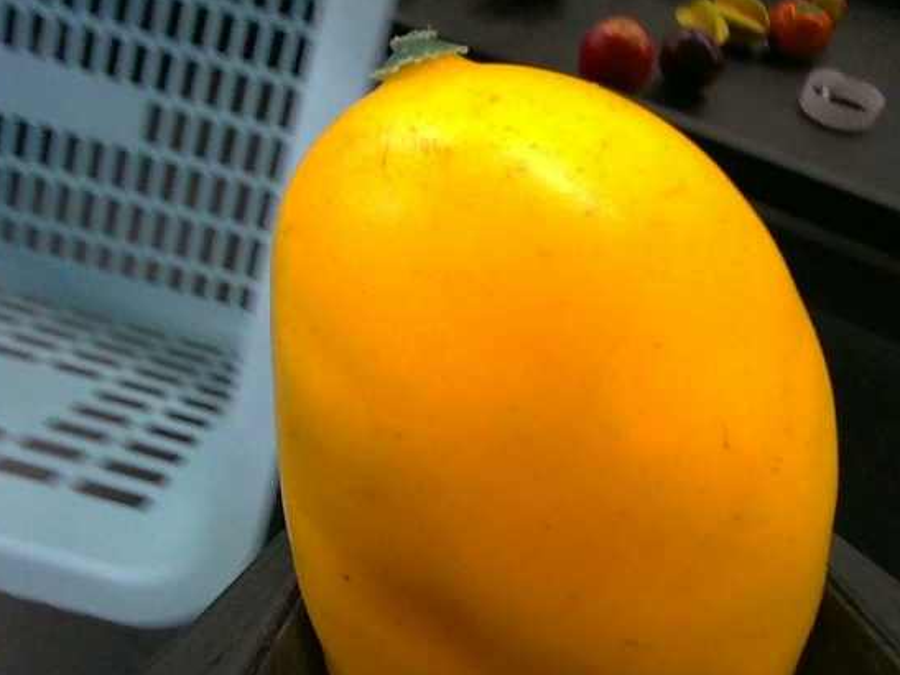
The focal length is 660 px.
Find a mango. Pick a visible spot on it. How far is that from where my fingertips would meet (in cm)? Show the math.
Where the fingertips would meet: pixel (532, 491), depth ≈ 10.0 cm
Mango: pixel (547, 387), depth ≈ 5.7 cm
Forward = object depth - fingertip depth = 5.7 - 10.0 = -4.3 cm
Right of the fingertips ≈ -0.2 cm
Down from the fingertips ≈ -1.9 cm
Distance = √(forward² + right² + down²) = √((-4.3)² + (-0.2)² + (-1.9)²) = 4.7 cm
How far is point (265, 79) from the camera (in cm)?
34.6
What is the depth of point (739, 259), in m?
0.062
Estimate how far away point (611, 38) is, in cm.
80.7
